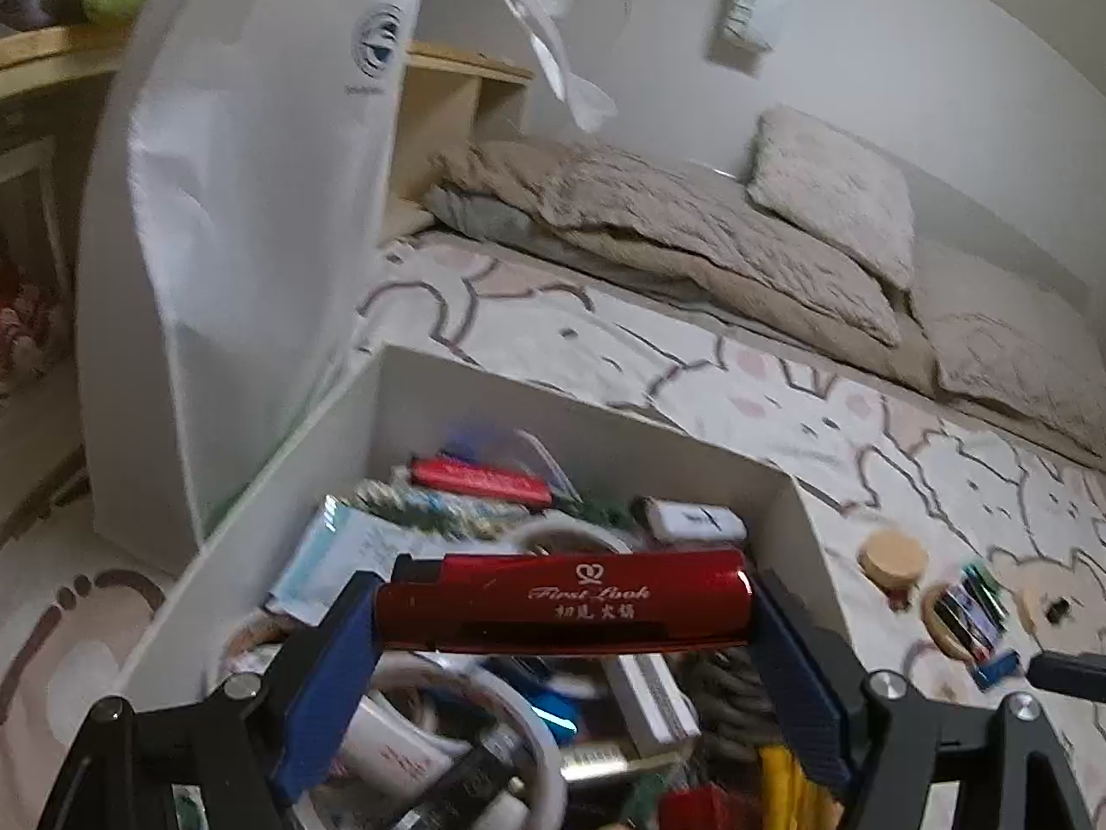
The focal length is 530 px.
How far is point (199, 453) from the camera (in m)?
0.20
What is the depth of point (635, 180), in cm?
77.3
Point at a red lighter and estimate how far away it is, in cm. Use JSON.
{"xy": [647, 600], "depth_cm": 10.3}
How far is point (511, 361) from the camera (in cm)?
53.8
